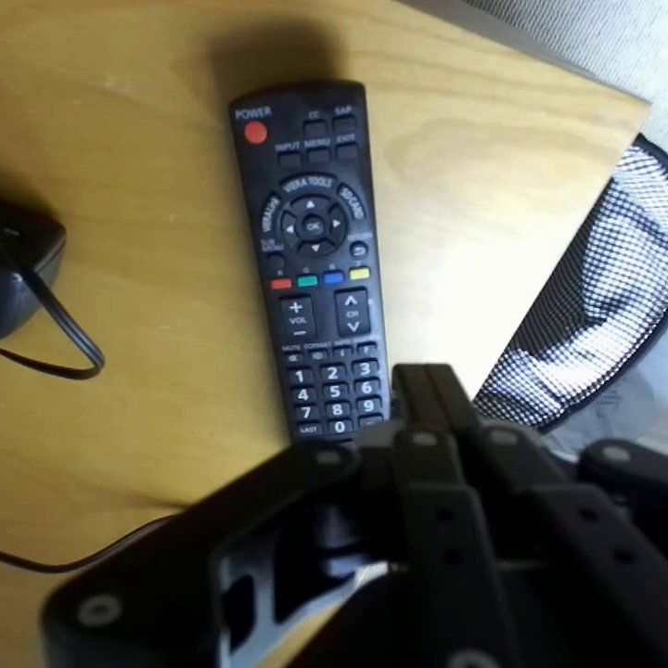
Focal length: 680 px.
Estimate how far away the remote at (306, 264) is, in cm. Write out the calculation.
Real size ≈ 4.8 cm
Endpoints: (259, 270), (378, 256)
Size in pixels = √((378 - 259)² + (270 - 256)²) = 120 px
Distance = focal length · real size / size in pixels = 680 · 4.8 / 120 = 27.2 cm
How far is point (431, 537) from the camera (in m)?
0.092
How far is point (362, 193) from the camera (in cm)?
26.0
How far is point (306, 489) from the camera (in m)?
0.110
